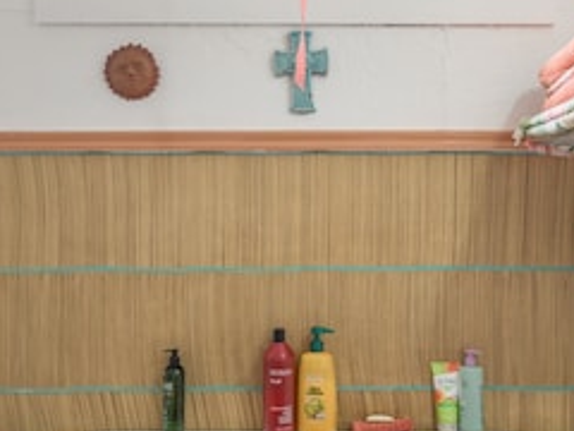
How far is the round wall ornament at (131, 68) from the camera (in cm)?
176.9
